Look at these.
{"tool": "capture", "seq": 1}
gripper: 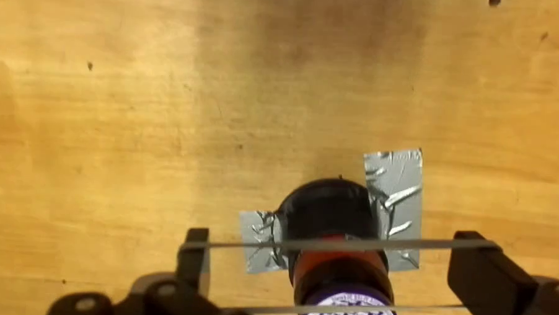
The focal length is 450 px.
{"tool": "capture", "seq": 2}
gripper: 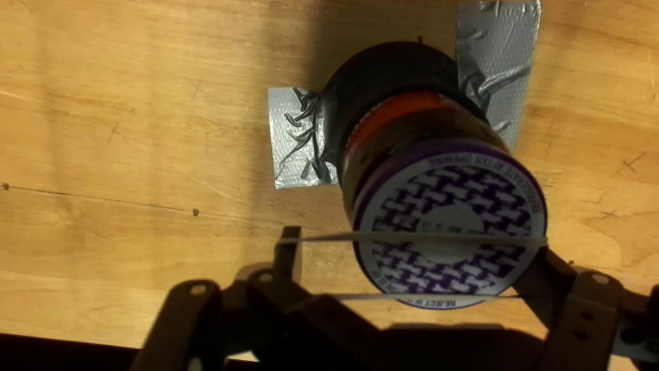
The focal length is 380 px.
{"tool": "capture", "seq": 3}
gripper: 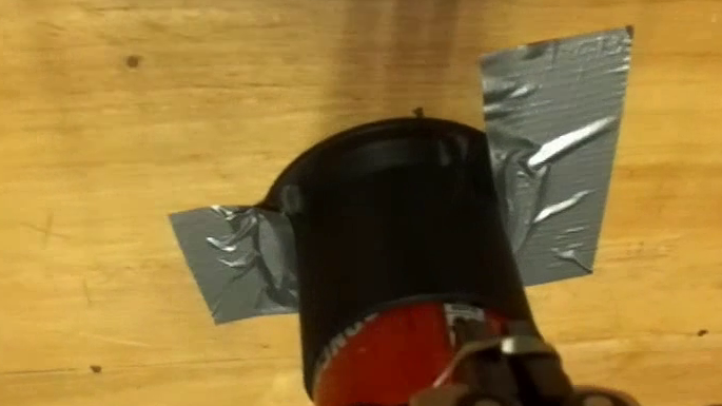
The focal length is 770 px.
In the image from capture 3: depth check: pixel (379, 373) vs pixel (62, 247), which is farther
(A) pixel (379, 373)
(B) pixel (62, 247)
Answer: (B) pixel (62, 247)
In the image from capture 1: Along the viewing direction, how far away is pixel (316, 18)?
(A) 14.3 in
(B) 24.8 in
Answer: (A) 14.3 in
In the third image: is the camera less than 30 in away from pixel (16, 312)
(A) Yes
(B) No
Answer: (A) Yes
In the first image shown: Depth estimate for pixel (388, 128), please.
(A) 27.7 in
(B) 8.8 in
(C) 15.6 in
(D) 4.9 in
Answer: (C) 15.6 in
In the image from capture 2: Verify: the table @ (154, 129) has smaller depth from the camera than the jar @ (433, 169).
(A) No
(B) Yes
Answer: (A) No
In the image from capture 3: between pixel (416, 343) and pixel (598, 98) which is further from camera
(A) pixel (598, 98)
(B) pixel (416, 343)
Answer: (A) pixel (598, 98)
